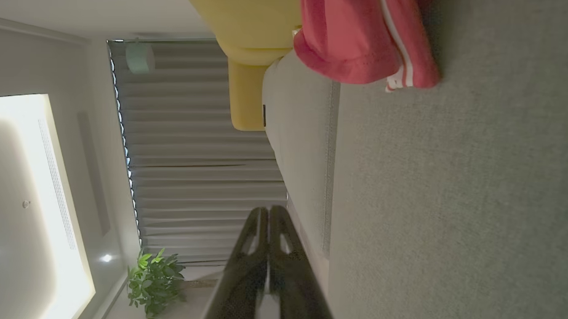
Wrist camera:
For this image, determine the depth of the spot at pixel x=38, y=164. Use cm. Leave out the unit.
245.9
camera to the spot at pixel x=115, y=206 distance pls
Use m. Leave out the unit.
3.734
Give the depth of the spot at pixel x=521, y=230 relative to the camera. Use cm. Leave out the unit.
13.4
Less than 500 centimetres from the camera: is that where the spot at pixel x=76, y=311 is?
yes
